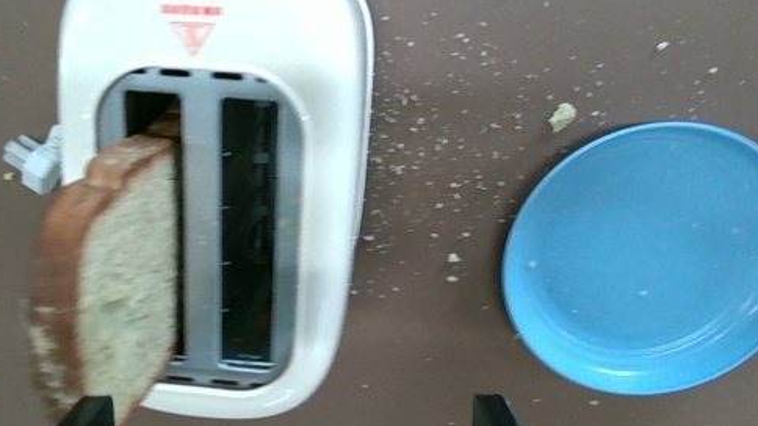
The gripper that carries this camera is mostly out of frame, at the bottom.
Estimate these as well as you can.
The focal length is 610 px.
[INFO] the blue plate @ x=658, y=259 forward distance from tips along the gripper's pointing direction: 25.7 centimetres
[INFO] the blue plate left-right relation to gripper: right
